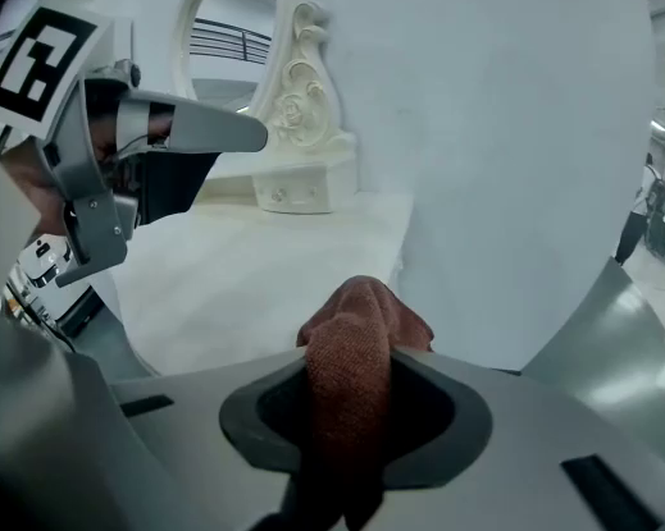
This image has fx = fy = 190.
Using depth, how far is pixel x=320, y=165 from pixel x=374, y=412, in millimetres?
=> Roughly 283 millimetres in a straight line.
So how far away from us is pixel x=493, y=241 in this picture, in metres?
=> It's about 0.310 metres away.
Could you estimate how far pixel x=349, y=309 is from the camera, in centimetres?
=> Close to 10.8 centimetres.
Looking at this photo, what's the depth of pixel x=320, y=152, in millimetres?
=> I'd say 352 millimetres.
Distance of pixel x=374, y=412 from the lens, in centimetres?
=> Looks like 7.4 centimetres.
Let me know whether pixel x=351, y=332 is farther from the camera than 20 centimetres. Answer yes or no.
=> no
